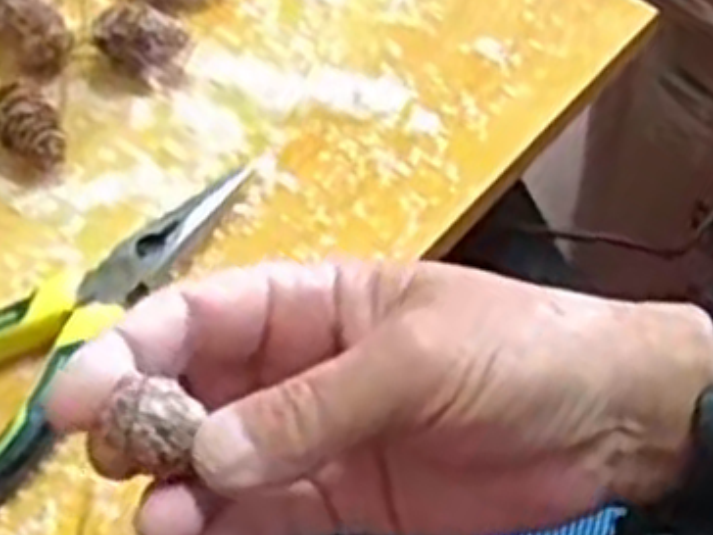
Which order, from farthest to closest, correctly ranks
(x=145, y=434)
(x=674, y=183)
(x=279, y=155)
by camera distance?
(x=674, y=183)
(x=279, y=155)
(x=145, y=434)

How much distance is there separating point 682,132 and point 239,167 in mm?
388

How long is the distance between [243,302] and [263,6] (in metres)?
0.211

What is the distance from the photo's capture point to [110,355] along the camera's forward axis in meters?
0.339

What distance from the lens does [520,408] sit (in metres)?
0.330

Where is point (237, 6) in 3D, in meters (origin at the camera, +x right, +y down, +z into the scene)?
(-0.045, -0.100, 0.535)

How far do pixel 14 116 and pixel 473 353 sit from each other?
23.5cm

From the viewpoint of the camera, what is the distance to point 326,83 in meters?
0.510

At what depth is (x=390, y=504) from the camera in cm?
36.7

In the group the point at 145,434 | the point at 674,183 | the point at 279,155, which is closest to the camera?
the point at 145,434

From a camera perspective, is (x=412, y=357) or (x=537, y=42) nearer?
(x=412, y=357)

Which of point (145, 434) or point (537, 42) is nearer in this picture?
point (145, 434)

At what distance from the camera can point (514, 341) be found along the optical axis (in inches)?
13.11

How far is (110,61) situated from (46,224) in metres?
0.070

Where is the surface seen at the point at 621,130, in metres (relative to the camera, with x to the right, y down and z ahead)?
(0.167, -0.087, 0.847)

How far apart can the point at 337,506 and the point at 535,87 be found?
0.203 meters

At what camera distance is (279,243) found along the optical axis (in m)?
0.476

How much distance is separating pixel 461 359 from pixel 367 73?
210 millimetres

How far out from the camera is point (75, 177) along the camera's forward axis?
1.638ft

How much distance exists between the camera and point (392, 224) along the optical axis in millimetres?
477

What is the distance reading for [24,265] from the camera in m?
0.481

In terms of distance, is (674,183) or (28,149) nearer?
(28,149)

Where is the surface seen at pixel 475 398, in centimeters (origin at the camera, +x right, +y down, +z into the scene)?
(2.9, 3.2, 32.8)
